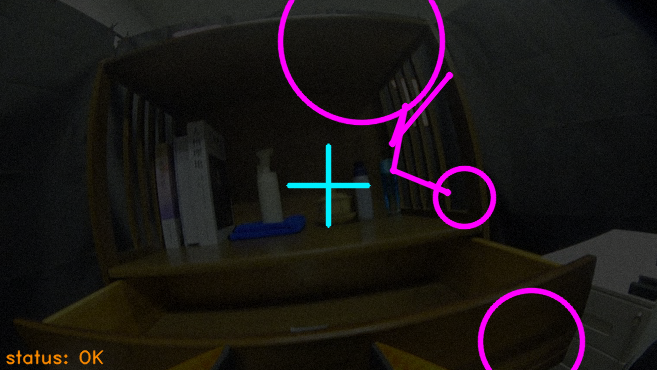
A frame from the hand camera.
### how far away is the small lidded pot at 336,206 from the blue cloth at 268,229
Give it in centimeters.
14.4

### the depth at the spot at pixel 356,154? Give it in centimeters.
70.7

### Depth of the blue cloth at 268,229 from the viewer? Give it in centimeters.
50.9

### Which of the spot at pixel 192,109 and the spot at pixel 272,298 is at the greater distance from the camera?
spot at pixel 192,109

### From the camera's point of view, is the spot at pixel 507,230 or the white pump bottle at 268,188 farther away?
spot at pixel 507,230

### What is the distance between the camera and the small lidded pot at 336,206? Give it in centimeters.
56.3

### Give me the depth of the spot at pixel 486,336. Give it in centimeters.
14.0

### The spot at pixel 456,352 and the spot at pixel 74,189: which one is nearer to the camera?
spot at pixel 456,352

